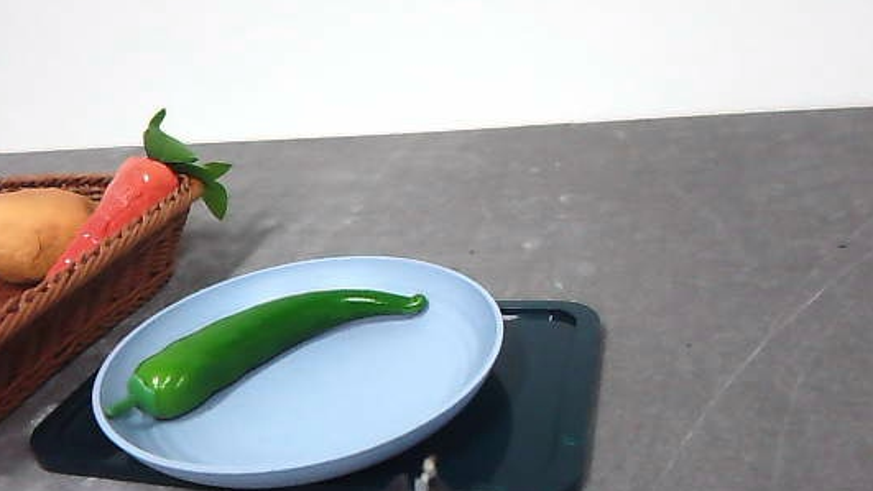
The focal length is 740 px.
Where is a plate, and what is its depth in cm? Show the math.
Pixel: (342, 403)
Opposite edges: (96, 413), (502, 332)
Span in the image = √((502 − 96)² + (413 − 332)²) = 414 px
Real span ≈ 18.9 cm
Depth = focal length × real span / span in the image = 740 × 18.9 / 414 = 33.8 cm
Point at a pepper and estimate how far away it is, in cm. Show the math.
Pixel: (211, 358)
Opposite edges: (111, 405), (376, 291)
Span in the image = √((376 − 111)² + (405 − 291)²) = 288 px
Real span ≈ 15.0 cm
Depth = focal length × real span / span in the image = 740 × 15.0 / 288 = 38.5 cm
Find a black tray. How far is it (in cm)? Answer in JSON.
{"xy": [513, 449], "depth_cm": 31.7}
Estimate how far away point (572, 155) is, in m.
0.62
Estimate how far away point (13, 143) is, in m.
0.85
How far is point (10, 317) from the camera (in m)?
0.35
